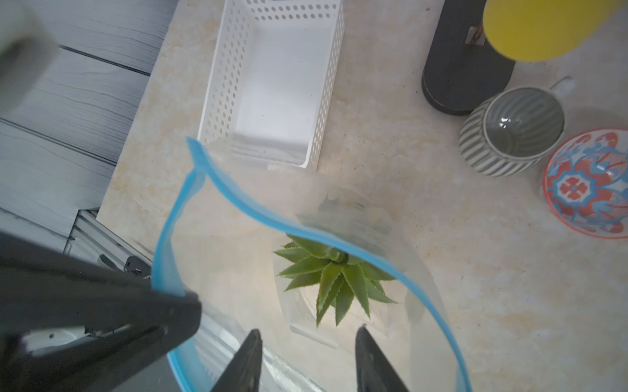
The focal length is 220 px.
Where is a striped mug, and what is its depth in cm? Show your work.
Position in the image: (513, 129)
Endpoints: (506, 90), (537, 162)
Span in pixels = √((537 − 506)² + (162 − 90)²) = 78 px
Physical span ≈ 8.7 cm
Distance from the camera = focal length × physical span ÷ span in pixels = 220 × 8.7 ÷ 78 = 24.5 cm
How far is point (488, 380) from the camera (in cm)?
31.3
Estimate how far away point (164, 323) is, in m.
0.09
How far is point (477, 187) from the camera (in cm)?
33.0
